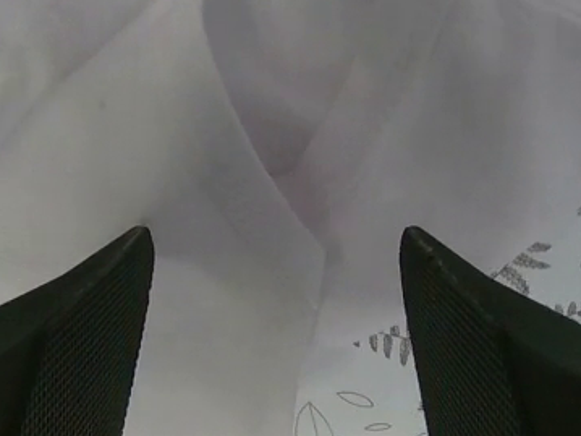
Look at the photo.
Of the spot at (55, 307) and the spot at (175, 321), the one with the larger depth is the spot at (175, 321).
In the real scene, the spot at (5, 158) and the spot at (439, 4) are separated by 111 millimetres, point to point.
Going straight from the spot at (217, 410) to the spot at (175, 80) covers 99 millimetres.
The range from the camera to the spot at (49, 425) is 88 millimetres.
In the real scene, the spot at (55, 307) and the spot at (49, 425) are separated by 17 millimetres, point to point.
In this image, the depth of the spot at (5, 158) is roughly 148 millimetres.
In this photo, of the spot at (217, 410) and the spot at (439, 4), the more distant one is the spot at (217, 410).
